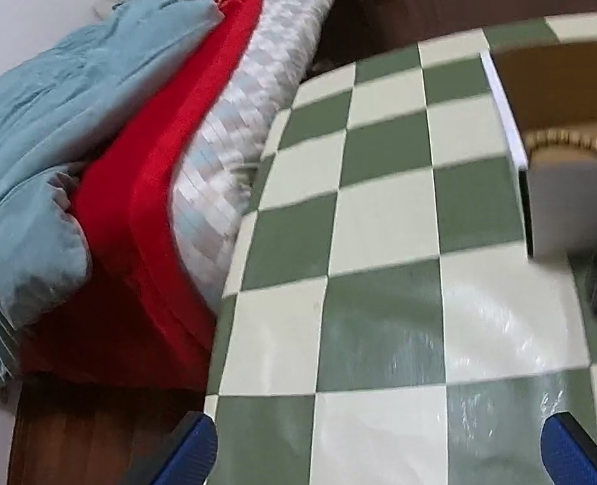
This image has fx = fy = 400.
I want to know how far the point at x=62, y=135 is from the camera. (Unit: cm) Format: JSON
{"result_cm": 52}
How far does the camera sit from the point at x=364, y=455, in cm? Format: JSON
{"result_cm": 18}
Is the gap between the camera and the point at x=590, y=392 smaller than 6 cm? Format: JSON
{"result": false}
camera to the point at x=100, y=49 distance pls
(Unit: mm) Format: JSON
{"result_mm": 749}
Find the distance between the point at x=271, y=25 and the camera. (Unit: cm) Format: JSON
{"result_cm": 70}
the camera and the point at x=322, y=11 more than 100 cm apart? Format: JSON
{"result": false}
